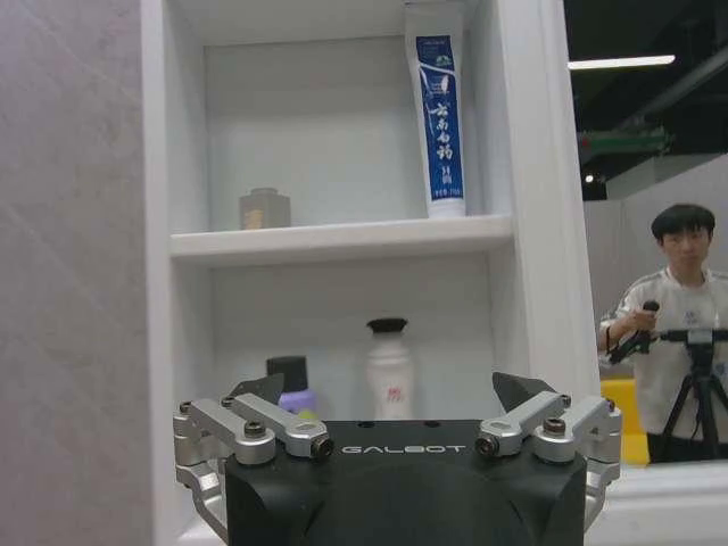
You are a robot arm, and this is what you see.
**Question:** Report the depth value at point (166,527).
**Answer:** Around 316 mm.

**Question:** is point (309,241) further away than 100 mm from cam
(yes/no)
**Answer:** Yes.

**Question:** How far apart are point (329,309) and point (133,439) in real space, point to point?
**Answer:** Around 225 mm.

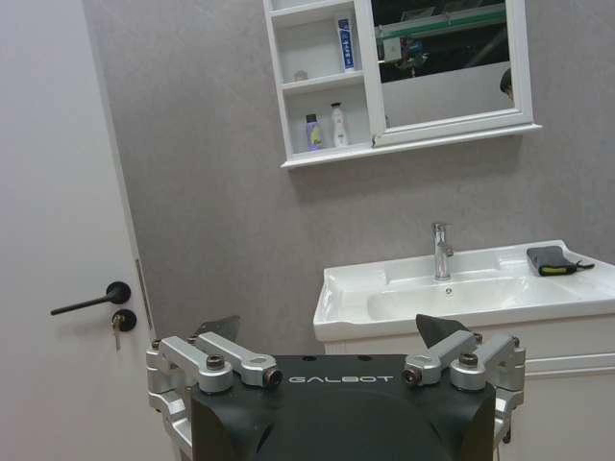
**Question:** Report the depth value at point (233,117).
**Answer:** Around 1319 mm.

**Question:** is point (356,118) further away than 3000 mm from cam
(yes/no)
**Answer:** No.

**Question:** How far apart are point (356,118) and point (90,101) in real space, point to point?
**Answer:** Around 798 mm.

